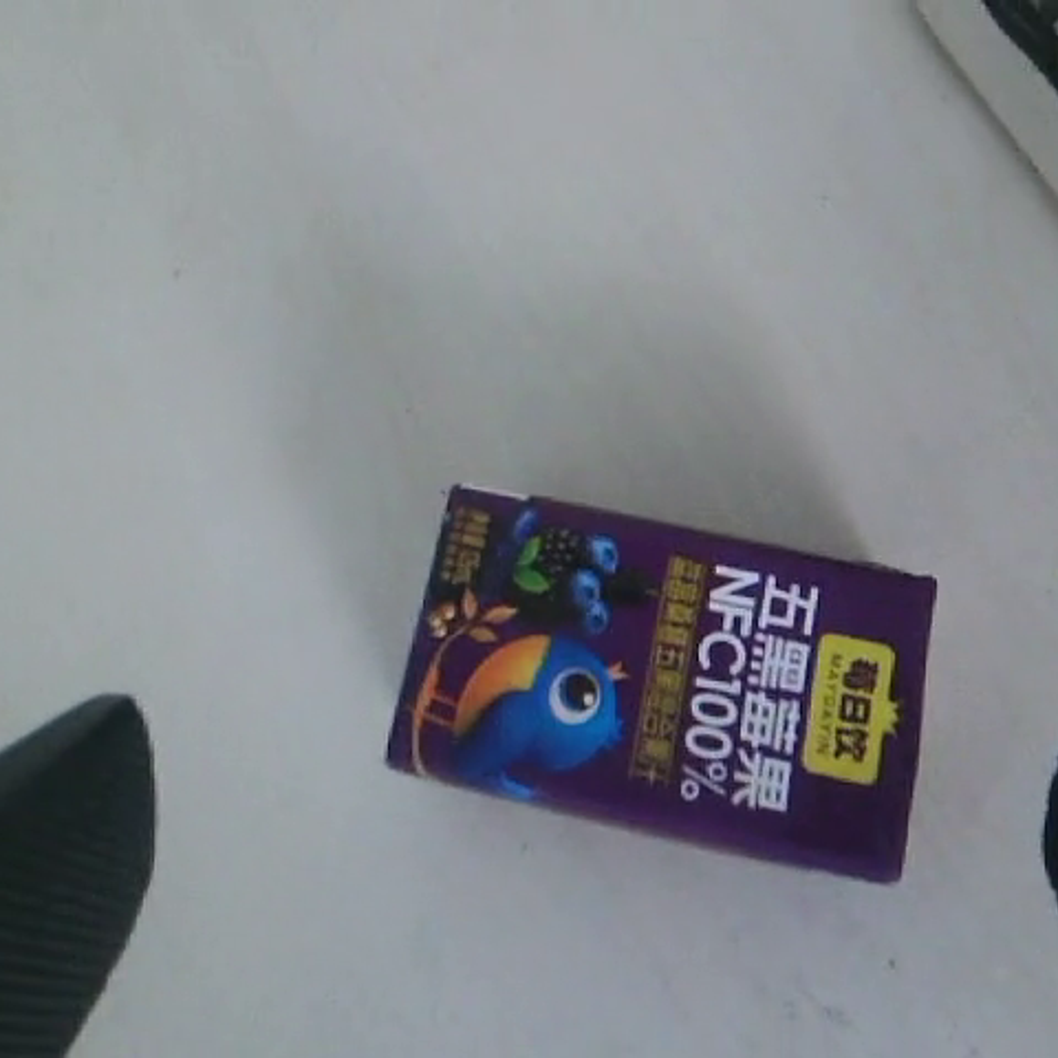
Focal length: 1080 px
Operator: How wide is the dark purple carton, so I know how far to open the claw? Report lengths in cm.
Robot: That'd be about 5.0 centimetres.
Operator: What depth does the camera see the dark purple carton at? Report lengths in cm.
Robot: Depth: 18.3 centimetres.
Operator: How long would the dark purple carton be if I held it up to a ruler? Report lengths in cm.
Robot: close to 8.5 centimetres
